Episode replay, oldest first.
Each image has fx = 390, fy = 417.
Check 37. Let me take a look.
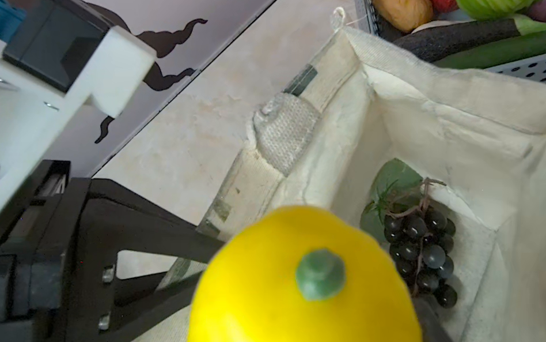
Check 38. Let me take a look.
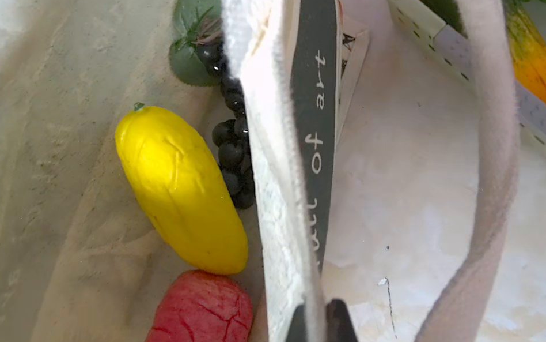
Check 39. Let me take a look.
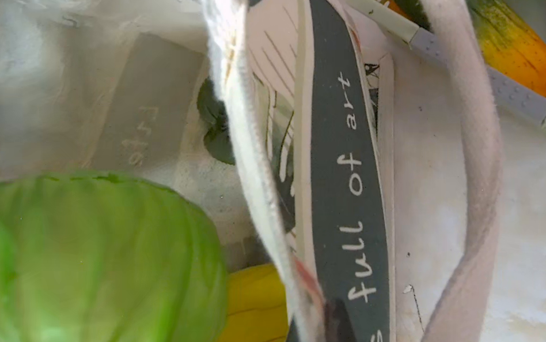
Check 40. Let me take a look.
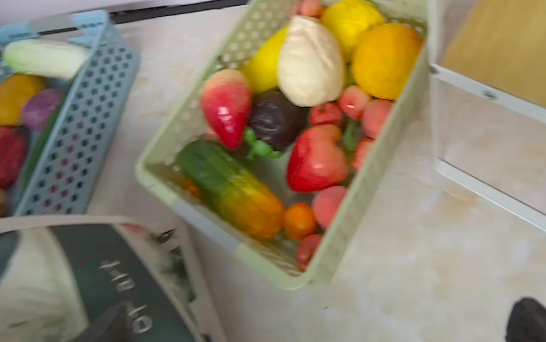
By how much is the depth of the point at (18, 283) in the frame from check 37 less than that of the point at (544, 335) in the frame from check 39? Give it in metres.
0.084 m
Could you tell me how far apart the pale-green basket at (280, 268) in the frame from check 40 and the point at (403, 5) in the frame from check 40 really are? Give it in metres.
0.268 m
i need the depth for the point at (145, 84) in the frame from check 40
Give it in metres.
0.563 m
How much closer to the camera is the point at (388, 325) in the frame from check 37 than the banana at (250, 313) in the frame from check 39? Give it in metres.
0.193 m
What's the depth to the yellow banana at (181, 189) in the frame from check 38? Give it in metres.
0.237 m
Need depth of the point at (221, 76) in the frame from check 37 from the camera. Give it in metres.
0.574 m
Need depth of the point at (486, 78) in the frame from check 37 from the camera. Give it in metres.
0.153 m
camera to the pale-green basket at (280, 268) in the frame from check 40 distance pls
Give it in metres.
0.317 m
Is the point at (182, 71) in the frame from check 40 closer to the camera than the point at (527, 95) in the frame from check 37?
No
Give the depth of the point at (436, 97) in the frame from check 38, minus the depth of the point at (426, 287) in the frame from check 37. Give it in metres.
-0.066 m
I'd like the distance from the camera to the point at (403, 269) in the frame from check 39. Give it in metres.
0.278 m
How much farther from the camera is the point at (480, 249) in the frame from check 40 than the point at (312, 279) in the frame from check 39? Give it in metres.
0.242 m
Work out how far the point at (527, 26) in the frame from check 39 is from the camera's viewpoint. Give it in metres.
0.221 m
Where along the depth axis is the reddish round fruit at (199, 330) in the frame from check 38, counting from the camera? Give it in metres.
0.265 m
